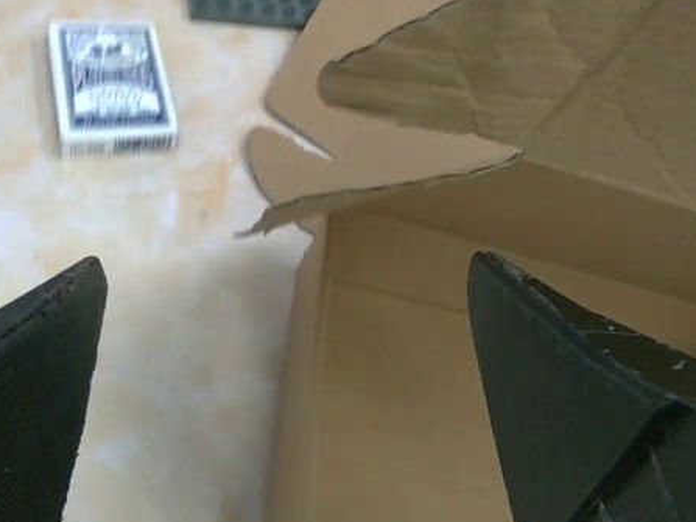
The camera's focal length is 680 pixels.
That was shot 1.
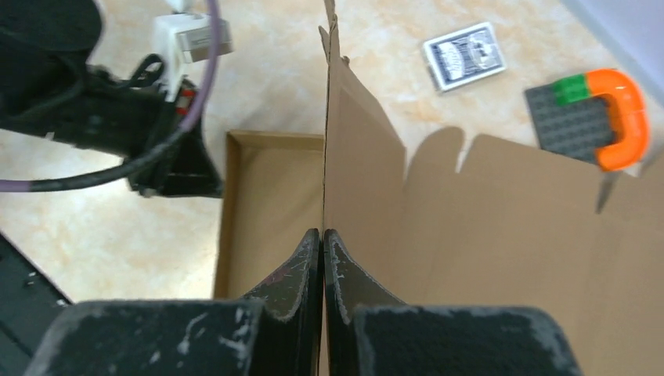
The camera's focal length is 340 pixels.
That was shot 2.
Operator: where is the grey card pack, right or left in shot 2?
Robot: right
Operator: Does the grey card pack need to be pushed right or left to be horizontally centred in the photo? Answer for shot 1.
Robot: right
